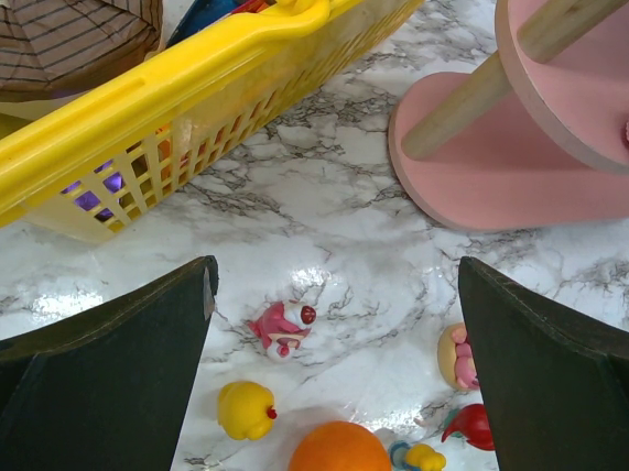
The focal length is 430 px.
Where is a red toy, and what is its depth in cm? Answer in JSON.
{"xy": [469, 422], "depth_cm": 36.2}
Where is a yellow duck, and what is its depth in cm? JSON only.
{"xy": [247, 415], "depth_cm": 28.9}
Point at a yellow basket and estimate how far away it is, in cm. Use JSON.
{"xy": [156, 124], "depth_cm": 14.8}
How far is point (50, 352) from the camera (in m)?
0.071
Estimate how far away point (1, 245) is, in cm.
30.8
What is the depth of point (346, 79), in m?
0.457
